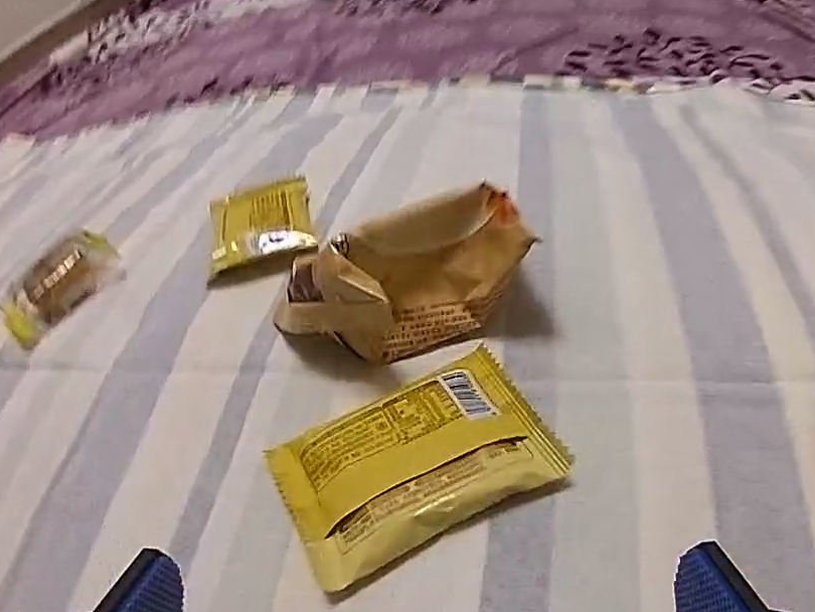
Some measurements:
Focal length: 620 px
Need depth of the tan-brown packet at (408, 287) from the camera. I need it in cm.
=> 21
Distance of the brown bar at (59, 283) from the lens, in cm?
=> 27
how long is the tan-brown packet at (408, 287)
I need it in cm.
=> 9
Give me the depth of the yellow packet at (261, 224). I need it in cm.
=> 28
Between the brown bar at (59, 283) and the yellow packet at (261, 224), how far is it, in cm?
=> 11
